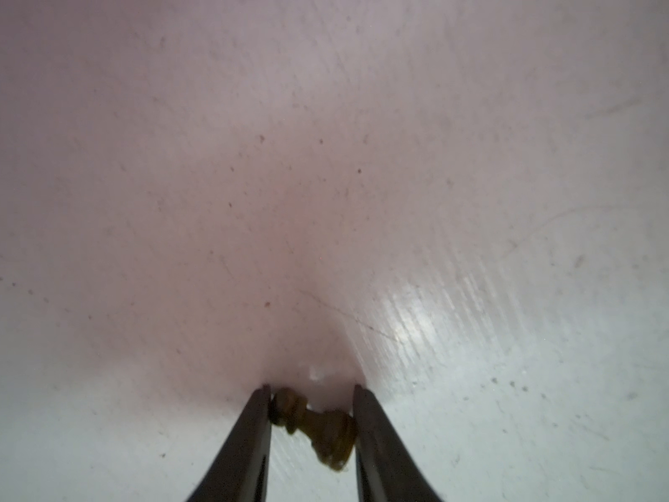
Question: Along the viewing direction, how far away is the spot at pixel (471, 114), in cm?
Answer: Roughly 7.2 centimeters from the viewpoint.

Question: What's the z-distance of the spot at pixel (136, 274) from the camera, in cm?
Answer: Roughly 7.9 centimeters.

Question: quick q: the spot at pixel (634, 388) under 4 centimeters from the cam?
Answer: no

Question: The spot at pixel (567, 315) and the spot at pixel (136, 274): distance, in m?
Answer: Approximately 0.129 meters.

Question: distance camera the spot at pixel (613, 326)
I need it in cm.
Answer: I'd estimate 9.3 centimeters.

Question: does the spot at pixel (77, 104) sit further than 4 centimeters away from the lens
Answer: yes

